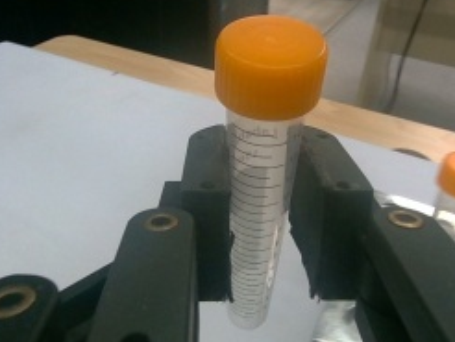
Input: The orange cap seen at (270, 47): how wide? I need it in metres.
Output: 0.018 metres
